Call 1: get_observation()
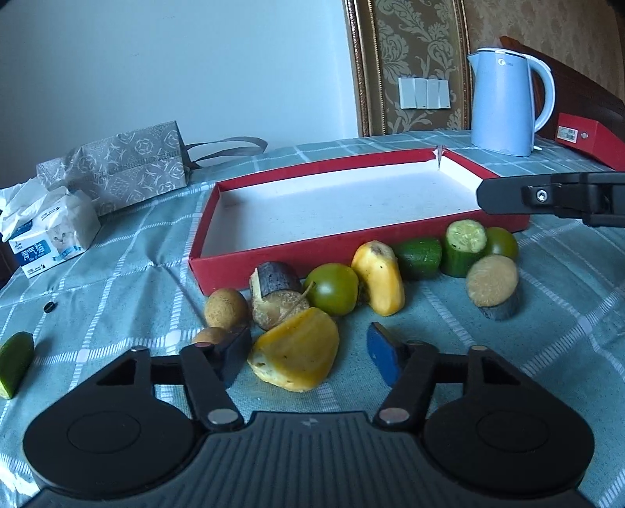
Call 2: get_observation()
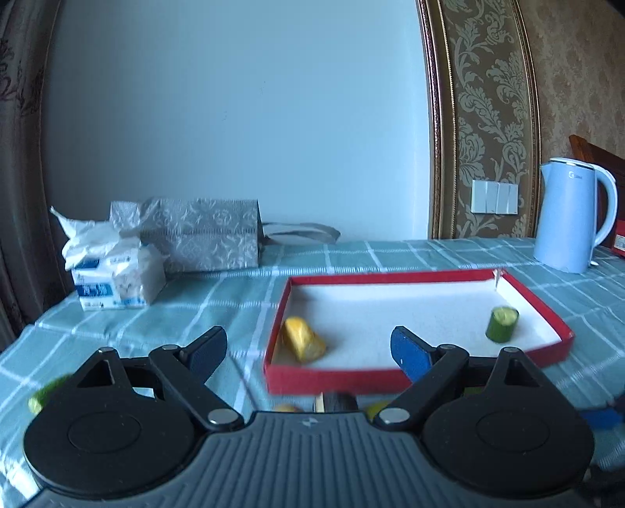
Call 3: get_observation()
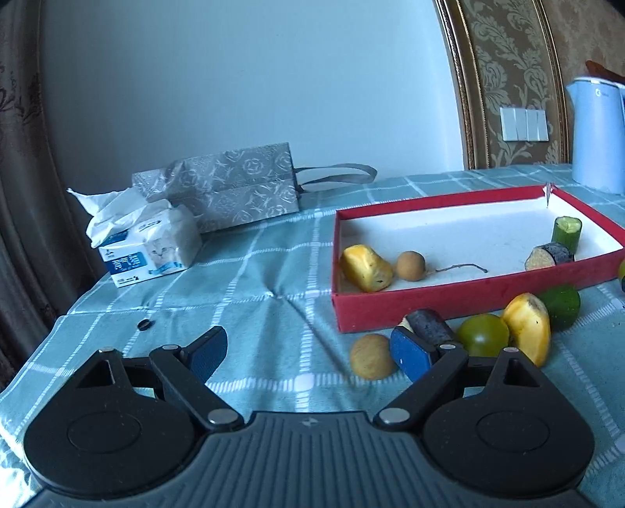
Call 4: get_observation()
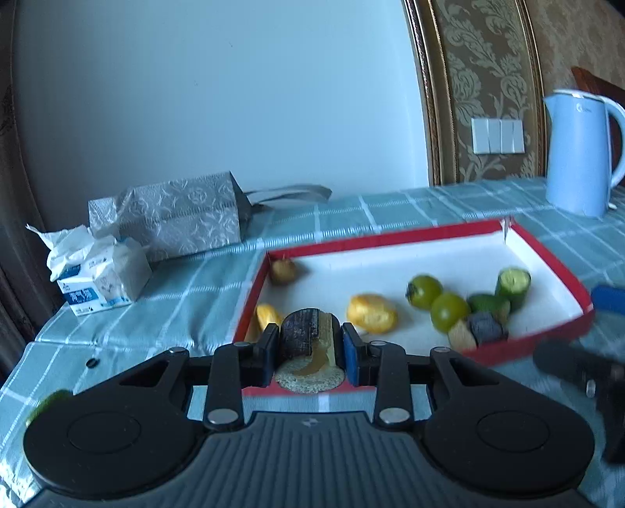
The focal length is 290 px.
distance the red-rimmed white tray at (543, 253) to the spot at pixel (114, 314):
21.4 inches
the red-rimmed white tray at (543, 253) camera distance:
9.5 inches
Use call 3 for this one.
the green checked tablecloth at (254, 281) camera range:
11.9 inches
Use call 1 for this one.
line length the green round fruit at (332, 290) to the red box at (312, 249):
1.6 inches
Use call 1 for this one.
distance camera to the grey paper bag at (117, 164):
15.5 inches
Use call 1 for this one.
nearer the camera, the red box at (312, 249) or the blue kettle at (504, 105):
the red box
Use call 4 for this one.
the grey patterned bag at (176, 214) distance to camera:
17.6 inches
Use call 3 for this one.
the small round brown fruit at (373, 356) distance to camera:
6.1 inches
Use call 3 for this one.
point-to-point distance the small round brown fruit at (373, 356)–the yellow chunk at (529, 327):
3.8 inches
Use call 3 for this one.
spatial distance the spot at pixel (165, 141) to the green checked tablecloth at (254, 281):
25.1 inches
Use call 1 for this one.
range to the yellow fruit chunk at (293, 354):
5.4 inches
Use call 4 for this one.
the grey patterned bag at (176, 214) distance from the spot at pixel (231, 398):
17.5 inches
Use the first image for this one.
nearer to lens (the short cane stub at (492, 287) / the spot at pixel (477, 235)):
the short cane stub at (492, 287)
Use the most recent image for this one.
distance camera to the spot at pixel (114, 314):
13.4 inches
